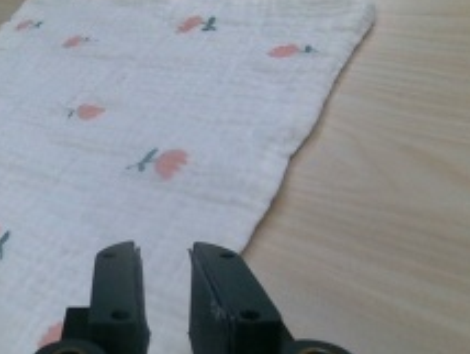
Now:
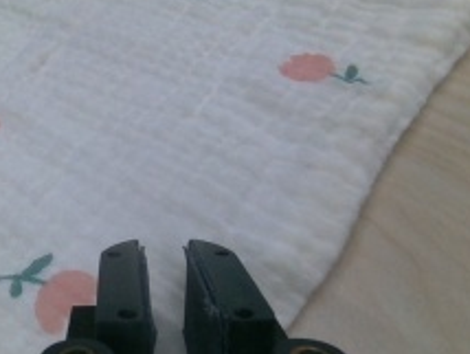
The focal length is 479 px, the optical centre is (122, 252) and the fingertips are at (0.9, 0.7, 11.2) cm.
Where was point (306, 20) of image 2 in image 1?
[278, 31]
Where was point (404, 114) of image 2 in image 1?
[339, 62]
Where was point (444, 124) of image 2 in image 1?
[361, 64]
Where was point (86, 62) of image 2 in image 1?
[152, 72]
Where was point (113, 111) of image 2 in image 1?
[175, 90]
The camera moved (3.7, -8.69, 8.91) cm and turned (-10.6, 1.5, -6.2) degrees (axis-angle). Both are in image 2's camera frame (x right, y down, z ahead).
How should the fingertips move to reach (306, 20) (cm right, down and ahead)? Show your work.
In image 1: (278, 31)
Lens distortion: small
Corrected for the turn = (278, 31) rotated by (10.6, -1.5, 6.2) degrees = (311, -65)
Disparity in y = -65 - 20 = -85 px
Pixels from centre = -65 - 252 = -317 px
Depth = (focal length * move down - pixels from centre * move ahead) / disparity = (479 * (-8.69) - (-317) * 8.91) / (-85) = (-4162.51 - (-2824.47)) / (-85) = -1338.04 / (-85) = 15.7 cm
Right of the camera = (x - centre x) * depth / focal length = (306 - 122) * 15.7 / 479 = 6.0 cm
Down from the camera = (y - centre y) * depth / focal length = (20 - 252) * 15.7 / 479 = -7.6 cm
Offset = (right, down, depth) - fingertips = (6.0, -7.6, 15.7) - (0.9, 0.7, 11.2) = (5.1, -8.3, 4.5) cm
Between the fingers? no
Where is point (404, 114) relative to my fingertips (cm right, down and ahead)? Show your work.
In image 1: (339, 62)
Lens distortion: small
Corrected for the turn = (339, 62) rotated by (10.6, -1.5, 6.2) degrees = (369, -19)
Disparity in y = -19 - 114 = -133 px
Pixels from centre = -19 - 252 = -271 px
Depth = (focal length * move down - pixels from centre * move ahead) / disparity = (479 * (-8.69) - (-271) * 8.91) / (-133) = (-4162.51 - (-2414.61)) / (-133) = -1747.9 / (-133) = 13.1 cm
Right of the camera = (x - centre x) * depth / focal length = (404 - 122) * 13.1 / 479 = 7.7 cm
Down from the camera = (y - centre y) * depth / focal length = (114 - 252) * 13.1 / 479 = -3.8 cm
Offset = (right, down, depth) - fingertips = (7.7, -3.8, 13.1) - (0.9, 0.7, 11.2) = (6.8, -4.5, 1.9) cm
Between the fingers? no
